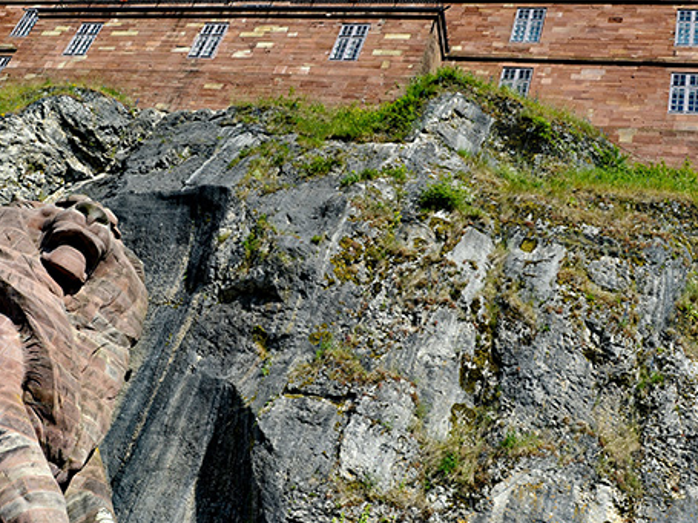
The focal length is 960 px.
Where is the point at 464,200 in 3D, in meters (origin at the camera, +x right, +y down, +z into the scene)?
(1.74, -0.93, 14.62)

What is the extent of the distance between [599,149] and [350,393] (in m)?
9.77

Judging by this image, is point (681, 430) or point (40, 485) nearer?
point (40, 485)

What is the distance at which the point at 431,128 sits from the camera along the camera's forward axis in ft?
55.0

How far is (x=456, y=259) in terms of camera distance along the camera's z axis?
13.6 m

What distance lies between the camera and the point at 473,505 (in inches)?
414

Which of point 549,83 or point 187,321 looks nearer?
point 187,321

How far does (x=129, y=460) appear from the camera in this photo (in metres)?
11.8

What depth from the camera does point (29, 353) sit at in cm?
1050

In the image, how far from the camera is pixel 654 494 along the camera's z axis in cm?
1071

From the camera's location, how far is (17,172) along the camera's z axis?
17.9 m

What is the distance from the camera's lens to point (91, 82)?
2104 cm

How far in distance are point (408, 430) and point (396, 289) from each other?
2360mm

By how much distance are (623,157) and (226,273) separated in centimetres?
967

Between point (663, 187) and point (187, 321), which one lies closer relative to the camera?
point (187, 321)

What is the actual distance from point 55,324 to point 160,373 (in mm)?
1907

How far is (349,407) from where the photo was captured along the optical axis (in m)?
11.3

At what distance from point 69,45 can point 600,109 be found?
1212 cm

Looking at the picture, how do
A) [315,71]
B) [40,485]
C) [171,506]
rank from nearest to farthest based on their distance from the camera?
[40,485] < [171,506] < [315,71]

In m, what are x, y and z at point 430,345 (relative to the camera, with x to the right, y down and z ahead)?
(1.04, 1.08, 12.34)

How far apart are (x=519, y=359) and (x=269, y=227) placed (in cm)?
407

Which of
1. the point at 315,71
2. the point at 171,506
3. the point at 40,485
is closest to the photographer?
the point at 40,485

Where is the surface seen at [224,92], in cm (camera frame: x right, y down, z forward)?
(-261, -355, 2036)
